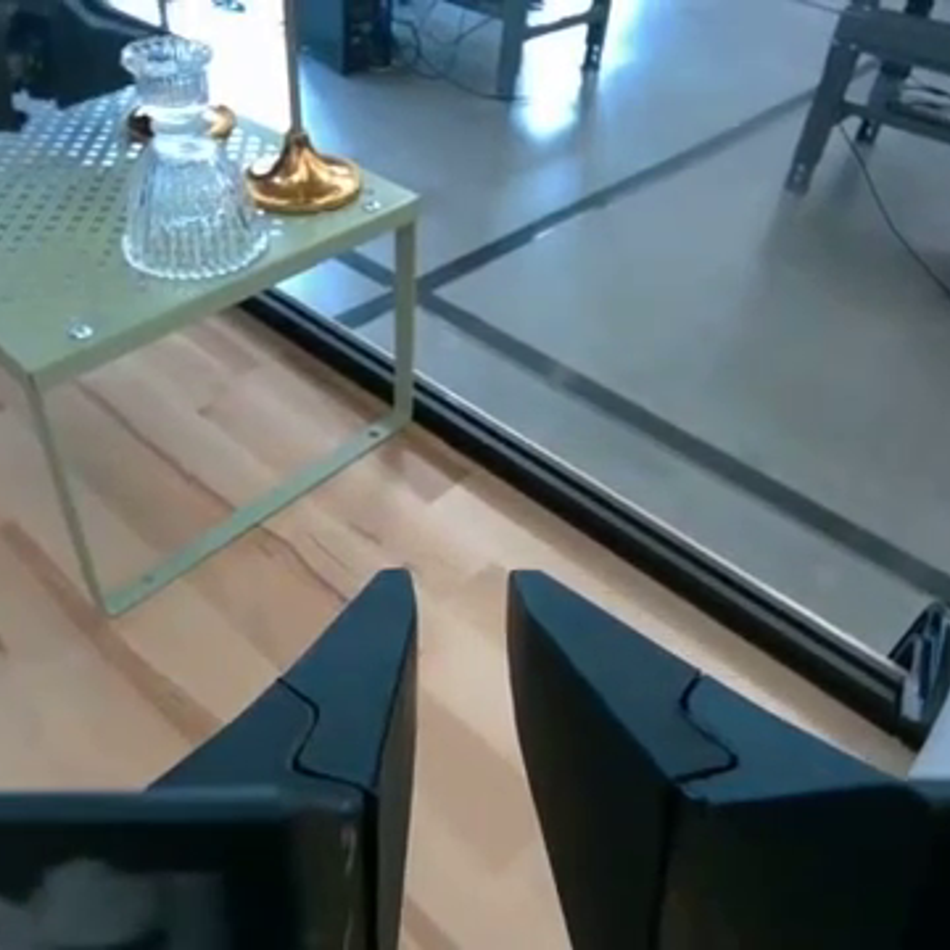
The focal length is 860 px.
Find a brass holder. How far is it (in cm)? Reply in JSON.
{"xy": [304, 183], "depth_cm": 44.8}
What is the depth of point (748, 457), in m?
1.812
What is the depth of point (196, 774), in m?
0.060
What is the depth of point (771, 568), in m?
1.582
